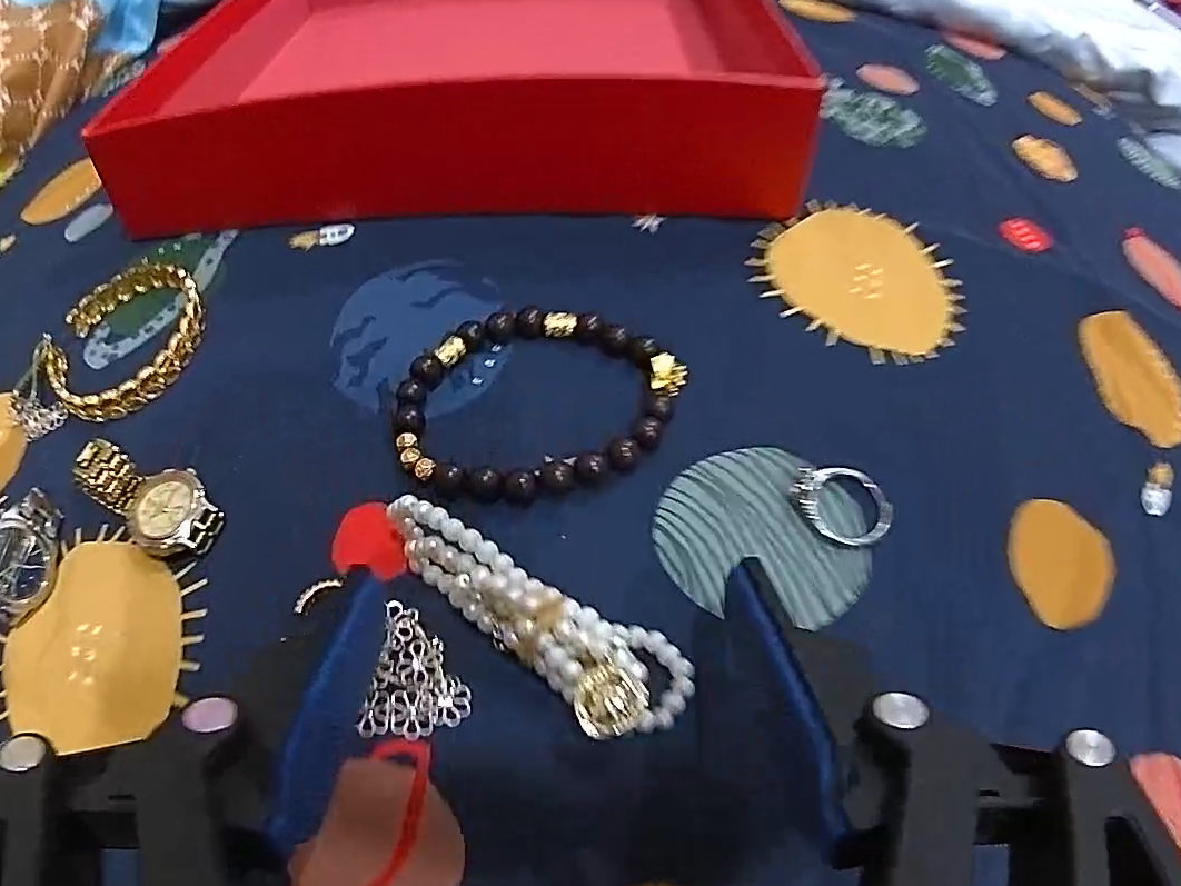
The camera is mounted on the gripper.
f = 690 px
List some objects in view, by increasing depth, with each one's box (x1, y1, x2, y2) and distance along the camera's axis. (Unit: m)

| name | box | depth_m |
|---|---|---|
| pearl bracelet | [388, 495, 695, 739] | 0.122 |
| gold wristwatch | [73, 438, 225, 558] | 0.146 |
| silver ring | [788, 467, 893, 548] | 0.152 |
| gold bracelet | [34, 262, 204, 422] | 0.170 |

